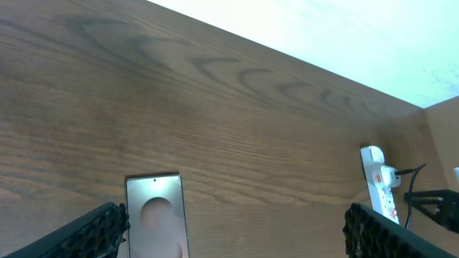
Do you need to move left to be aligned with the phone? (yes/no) yes
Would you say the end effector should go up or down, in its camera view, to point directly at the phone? Shift down.
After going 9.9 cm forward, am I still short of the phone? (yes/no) yes
